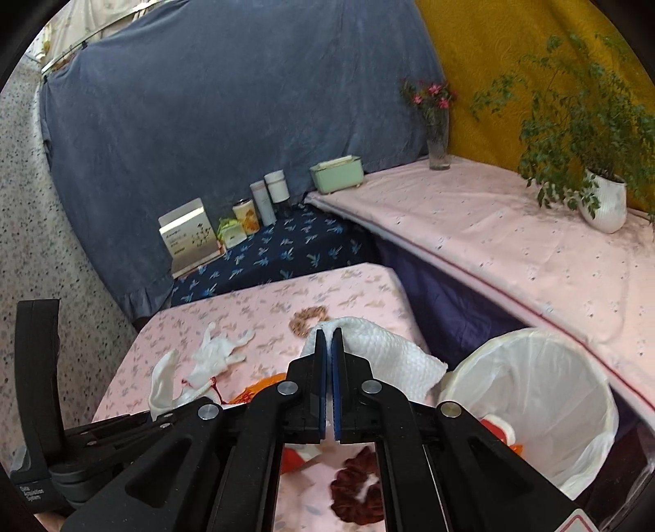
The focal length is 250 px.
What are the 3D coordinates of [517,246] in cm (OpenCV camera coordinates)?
(37.4, -5.6, 40.0)

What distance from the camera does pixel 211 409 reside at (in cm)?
6.4

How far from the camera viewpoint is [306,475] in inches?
8.65

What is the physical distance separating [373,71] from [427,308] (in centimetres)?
102.7

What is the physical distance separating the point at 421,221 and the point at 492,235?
0.553 ft

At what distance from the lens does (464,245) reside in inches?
16.91

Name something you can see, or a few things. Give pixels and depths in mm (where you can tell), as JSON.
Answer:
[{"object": "leafy green plant", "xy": [604, 200]}, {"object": "dark red scrunchie", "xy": [357, 486], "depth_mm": 186}, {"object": "small printed can", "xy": [245, 217], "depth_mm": 969}, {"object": "pale pink shelf cloth", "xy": [511, 237], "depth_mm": 433}, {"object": "mint-green lidded box", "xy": [337, 172], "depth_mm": 910}, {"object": "navy leaf-print cloth", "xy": [282, 253], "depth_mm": 784}]

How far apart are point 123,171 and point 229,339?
0.86 m

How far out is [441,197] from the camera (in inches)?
27.12

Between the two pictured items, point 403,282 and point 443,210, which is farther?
point 403,282

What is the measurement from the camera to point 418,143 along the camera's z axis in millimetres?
1094

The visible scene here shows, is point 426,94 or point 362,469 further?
point 426,94

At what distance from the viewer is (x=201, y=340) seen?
46.2 centimetres

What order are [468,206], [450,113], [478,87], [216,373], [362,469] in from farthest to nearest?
[450,113], [478,87], [468,206], [216,373], [362,469]

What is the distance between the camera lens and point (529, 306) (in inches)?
11.36

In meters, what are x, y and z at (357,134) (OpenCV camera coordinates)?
(0.127, -0.633, 1.009)

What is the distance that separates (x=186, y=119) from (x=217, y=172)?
0.897 ft

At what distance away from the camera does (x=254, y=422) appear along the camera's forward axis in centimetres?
6.1
